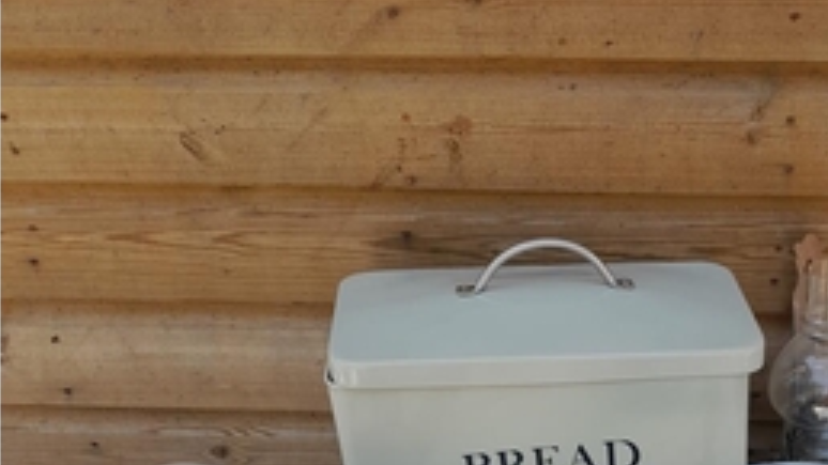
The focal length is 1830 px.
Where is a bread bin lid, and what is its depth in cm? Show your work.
Pixel: (540, 325)
Endpoints: (332, 331), (752, 319)
Span in the image = sqrt((752 - 332)^2 + (331 - 319)^2) = 420 px
Actual span: about 33.1 cm
Distance = focal length * actual span / span in the image = 1830 * 33.1 / 420 = 144.2 cm
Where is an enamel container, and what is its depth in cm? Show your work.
Pixel: (537, 424)
Endpoints: (345, 463), (762, 360)
Span in the image = sqrt((762 - 345)^2 + (463 - 360)^2) = 430 px
Actual span: about 34.1 cm
Distance = focal length * actual span / span in the image = 1830 * 34.1 / 430 = 145.1 cm
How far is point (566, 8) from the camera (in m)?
1.49
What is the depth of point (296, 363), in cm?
167.1
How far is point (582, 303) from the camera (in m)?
1.47
